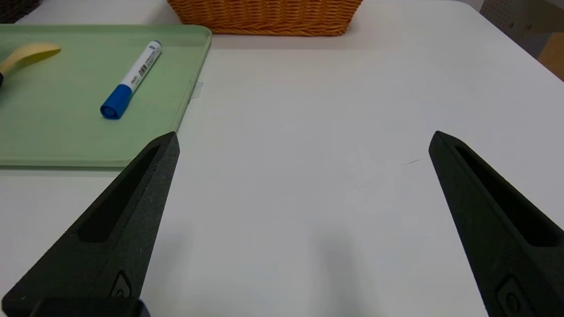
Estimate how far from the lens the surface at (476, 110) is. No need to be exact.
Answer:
0.33 meters
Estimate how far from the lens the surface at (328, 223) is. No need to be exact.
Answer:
0.22 meters
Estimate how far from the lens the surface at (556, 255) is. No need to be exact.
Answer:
0.07 meters
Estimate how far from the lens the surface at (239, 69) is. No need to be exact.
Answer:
0.38 meters
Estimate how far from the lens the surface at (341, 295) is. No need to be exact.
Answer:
0.19 meters
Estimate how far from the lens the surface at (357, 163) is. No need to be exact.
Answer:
0.27 meters
